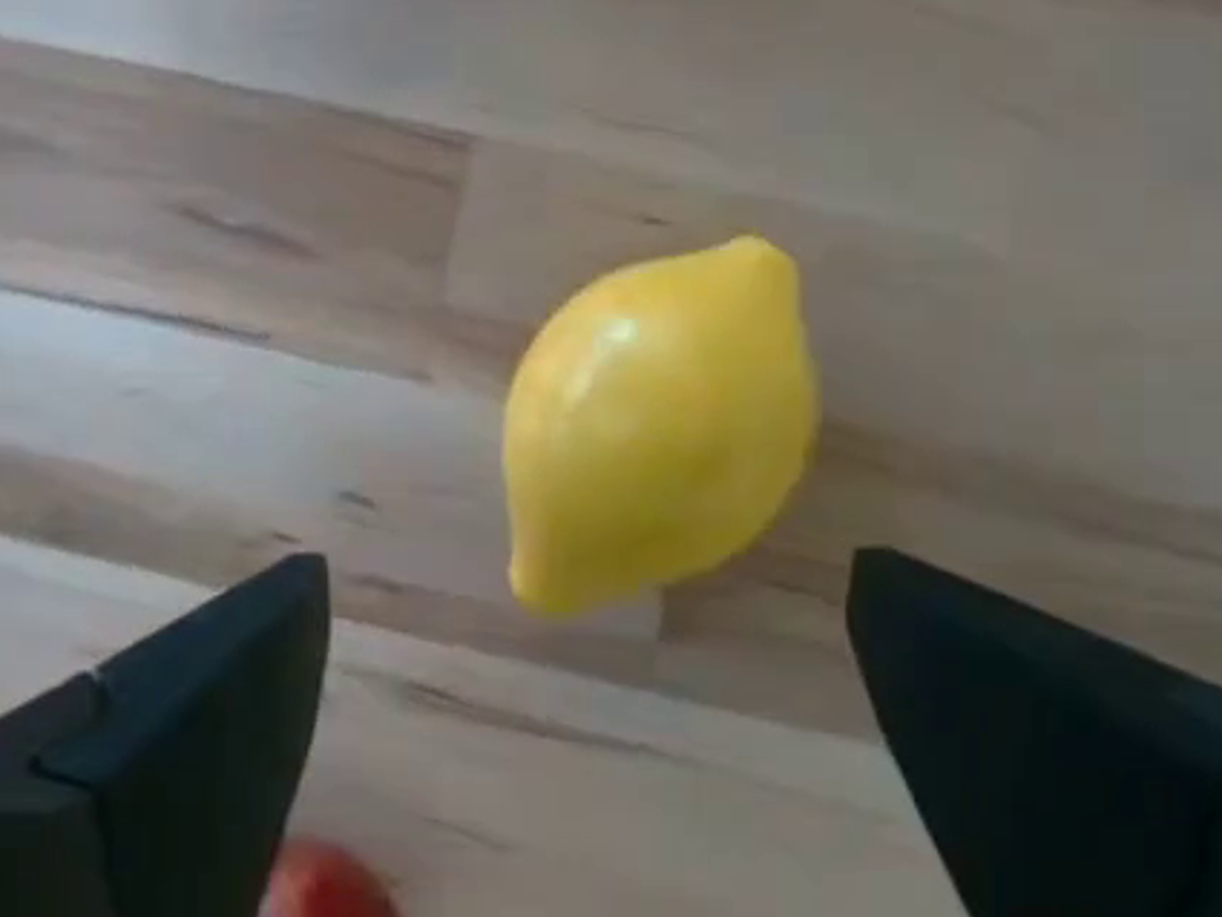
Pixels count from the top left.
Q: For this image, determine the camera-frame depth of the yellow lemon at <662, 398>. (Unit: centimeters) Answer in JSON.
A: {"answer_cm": 13}
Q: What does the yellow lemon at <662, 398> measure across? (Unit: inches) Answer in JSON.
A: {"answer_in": 2}
